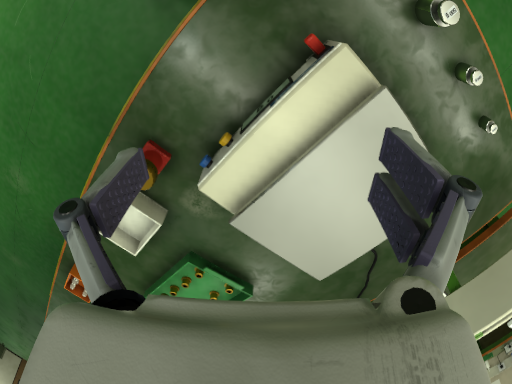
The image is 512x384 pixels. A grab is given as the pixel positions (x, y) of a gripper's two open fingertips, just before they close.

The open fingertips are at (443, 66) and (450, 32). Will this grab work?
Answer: No

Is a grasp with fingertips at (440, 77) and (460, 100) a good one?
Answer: No

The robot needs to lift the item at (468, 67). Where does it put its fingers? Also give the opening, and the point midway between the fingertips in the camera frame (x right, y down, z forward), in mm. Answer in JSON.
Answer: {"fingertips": [[460, 88], [468, 57]], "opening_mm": 52, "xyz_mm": [310, -177, 278]}

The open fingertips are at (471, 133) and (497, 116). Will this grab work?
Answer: Yes

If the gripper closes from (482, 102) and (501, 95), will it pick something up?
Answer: No

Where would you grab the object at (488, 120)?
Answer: [[479, 134], [489, 111]]

